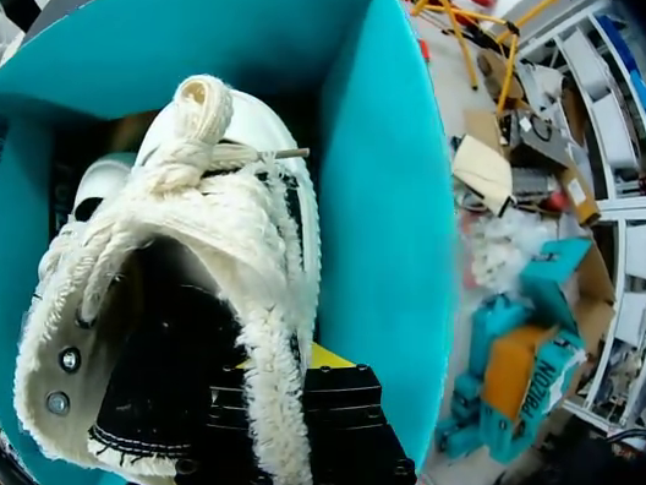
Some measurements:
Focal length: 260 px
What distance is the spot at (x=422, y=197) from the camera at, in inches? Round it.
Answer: 4
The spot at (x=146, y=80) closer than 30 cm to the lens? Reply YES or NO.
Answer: YES
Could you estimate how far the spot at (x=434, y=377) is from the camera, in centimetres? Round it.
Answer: 8
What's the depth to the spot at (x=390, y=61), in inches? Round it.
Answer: 4
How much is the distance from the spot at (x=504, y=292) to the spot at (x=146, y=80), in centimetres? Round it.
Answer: 140
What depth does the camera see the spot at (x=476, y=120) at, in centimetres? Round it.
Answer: 114
